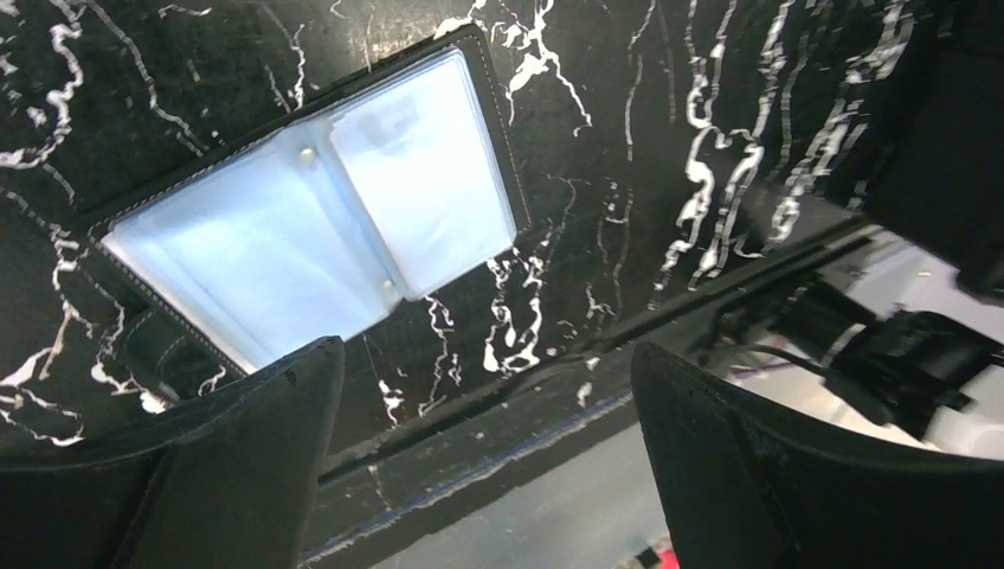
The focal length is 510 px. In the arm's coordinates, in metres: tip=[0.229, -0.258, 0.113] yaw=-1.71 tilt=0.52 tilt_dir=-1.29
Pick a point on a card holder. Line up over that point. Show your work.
Card holder: pixel (360, 202)
Spot straight below the gripper: (387, 214)
Offset right in the image: about -0.009 m
Offset up in the image: about 0.008 m
Image right, in the arm's axes = (cos(yaw), sin(yaw)) = (cos(-1.71), sin(-1.71)) = (-0.139, -0.990)
Image up, in the arm's axes = (-sin(yaw), cos(yaw)) = (0.990, -0.139)
Move = offset right * image right + offset up * image up = -0.009 * (-0.139, -0.990) + 0.008 * (0.990, -0.139) = (0.009, 0.008) m
Target = tip + move = (0.229, -0.258) + (0.009, 0.008) = (0.238, -0.250) m
Distance to move = sqrt(0.009^2 + 0.008^2) = 0.012 m
Lined up before moving (within 0.02 m)? 0.012 < 0.02, so yes
